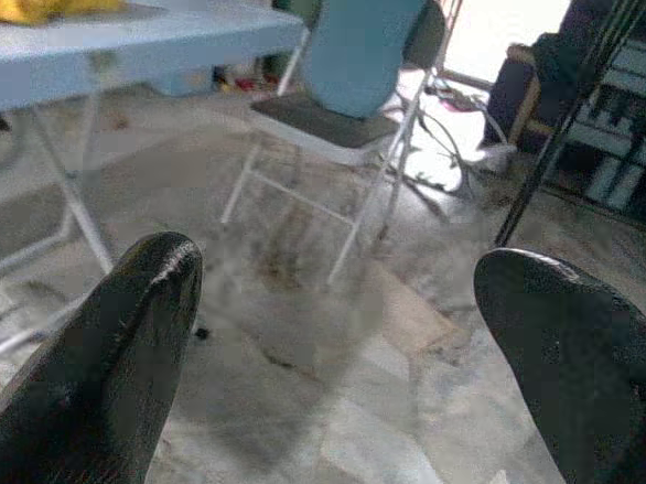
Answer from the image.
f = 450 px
Operator: Depth reading at pixel (x=367, y=474)? [inches] A rough figure will do.
Robot: 35 inches.
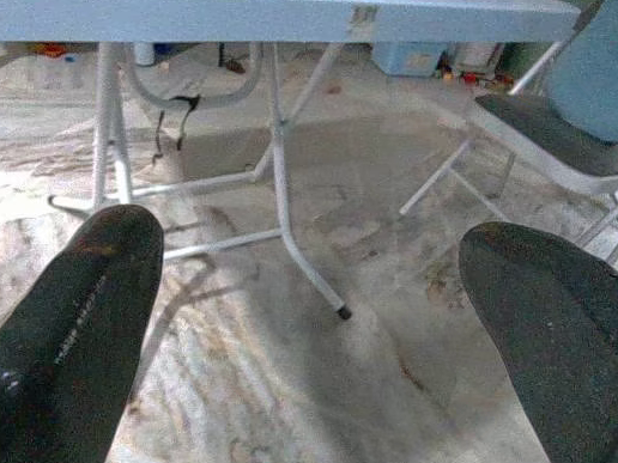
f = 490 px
Operator: Depth reading at pixel (x=386, y=10)? [inches] A rough figure will do.
Robot: 19 inches.
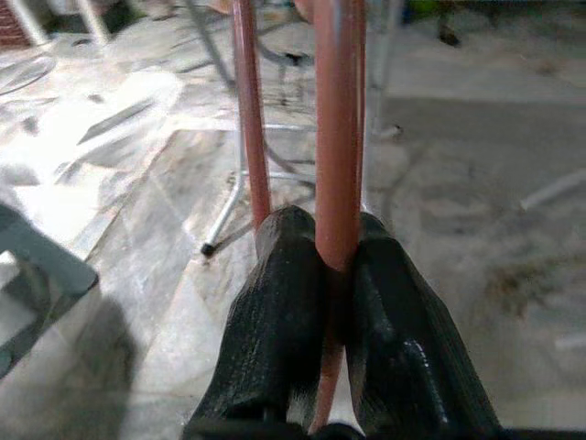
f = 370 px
Operator: Depth reading at pixel (x=414, y=193)? [inches] A rough figure will do.
Robot: 42 inches.
